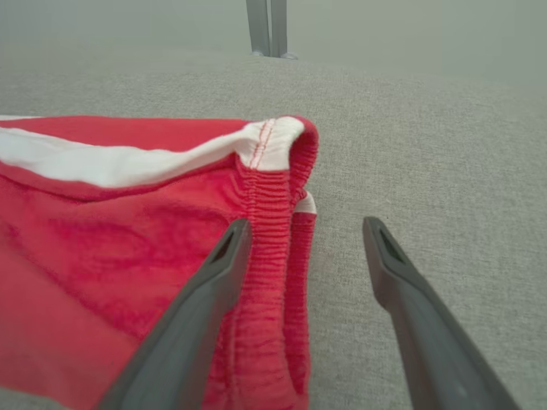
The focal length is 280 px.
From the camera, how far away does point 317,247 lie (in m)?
0.149

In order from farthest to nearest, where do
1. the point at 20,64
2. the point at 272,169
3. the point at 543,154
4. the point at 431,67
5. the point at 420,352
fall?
the point at 431,67, the point at 20,64, the point at 543,154, the point at 272,169, the point at 420,352

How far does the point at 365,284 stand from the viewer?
0.447 feet

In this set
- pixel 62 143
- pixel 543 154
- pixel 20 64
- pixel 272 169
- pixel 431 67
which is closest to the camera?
pixel 272 169

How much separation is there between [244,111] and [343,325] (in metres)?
0.172

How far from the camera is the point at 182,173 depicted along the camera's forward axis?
0.412 ft

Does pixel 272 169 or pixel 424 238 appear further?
pixel 424 238

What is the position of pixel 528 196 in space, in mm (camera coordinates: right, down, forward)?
(164, -5, 165)

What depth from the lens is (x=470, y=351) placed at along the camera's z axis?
0.057 m

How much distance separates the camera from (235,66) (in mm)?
285

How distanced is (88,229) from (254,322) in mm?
90

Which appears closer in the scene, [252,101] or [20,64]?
[252,101]

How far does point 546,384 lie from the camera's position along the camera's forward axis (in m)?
0.106

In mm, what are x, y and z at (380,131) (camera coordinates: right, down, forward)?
(82, -56, 208)

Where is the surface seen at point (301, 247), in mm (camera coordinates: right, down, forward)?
(14, 20, 134)

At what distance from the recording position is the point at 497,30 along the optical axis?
1.475 feet

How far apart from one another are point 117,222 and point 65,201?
0.036 m

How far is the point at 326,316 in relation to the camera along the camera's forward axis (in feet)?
0.422

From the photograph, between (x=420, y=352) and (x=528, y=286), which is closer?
(x=420, y=352)

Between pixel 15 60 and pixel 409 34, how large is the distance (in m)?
0.588

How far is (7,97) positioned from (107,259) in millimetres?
248

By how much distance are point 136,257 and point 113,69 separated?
0.810ft

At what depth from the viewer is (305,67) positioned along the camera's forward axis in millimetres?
284
